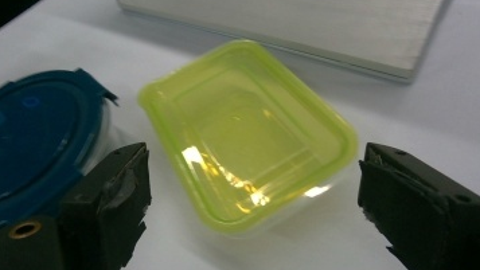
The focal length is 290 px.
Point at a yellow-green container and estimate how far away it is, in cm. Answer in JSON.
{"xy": [248, 137], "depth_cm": 20.5}
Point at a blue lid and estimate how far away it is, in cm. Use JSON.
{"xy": [11, 151], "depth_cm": 20.9}
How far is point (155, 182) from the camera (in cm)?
25.3
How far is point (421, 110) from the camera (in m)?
0.24
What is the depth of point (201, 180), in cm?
19.0
